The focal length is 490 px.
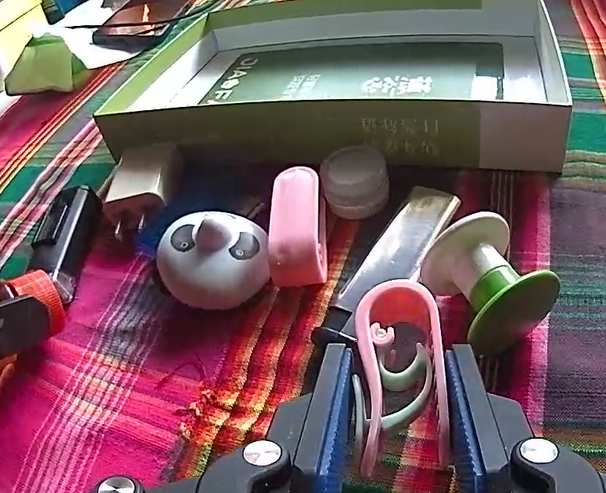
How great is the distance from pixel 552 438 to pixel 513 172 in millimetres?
118

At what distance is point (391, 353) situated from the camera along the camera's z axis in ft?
0.38

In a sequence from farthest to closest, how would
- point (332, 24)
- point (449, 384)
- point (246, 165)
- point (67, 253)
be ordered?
point (332, 24) → point (246, 165) → point (67, 253) → point (449, 384)

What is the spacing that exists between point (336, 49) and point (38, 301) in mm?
242

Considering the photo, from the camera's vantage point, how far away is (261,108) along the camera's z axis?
0.684ft

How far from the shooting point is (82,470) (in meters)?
0.15

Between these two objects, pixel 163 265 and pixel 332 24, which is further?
pixel 332 24

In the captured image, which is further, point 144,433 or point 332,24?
point 332,24

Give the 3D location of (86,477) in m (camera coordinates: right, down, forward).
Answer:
(-0.079, 0.079, 0.143)

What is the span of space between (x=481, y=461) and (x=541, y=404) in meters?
0.07

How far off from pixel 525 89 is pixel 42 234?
0.26 m

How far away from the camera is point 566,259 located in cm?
15.6

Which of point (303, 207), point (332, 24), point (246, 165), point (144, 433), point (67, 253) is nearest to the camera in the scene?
point (144, 433)

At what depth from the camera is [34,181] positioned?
297mm

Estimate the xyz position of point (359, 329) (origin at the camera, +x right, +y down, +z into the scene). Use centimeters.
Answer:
(1.4, 2.0, 11.8)

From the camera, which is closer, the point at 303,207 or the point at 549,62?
the point at 303,207

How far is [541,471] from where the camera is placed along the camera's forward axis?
0.219ft

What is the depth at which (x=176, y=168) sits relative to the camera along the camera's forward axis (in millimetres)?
237

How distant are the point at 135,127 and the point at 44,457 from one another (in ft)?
0.54

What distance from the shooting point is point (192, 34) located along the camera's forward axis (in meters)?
0.32

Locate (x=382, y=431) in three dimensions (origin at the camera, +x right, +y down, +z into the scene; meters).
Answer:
(0.017, 0.043, 0.106)

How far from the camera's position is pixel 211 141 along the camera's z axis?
23.2 centimetres

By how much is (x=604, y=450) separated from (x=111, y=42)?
0.47 m
